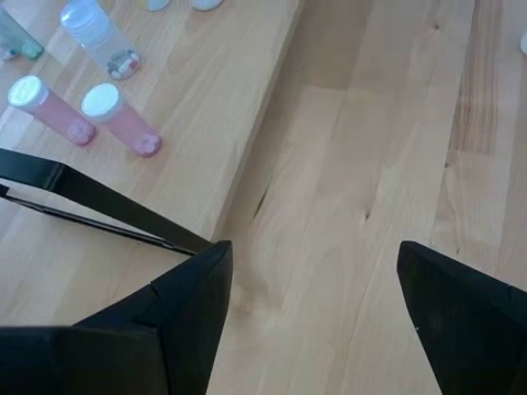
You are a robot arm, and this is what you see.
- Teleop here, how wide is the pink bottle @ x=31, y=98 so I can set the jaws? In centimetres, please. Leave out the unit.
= 2.4
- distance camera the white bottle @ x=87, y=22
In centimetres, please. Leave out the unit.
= 27.3
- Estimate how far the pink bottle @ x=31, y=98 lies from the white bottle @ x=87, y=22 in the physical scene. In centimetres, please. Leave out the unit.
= 7.5
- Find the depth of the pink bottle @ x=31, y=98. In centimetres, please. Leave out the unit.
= 24.9
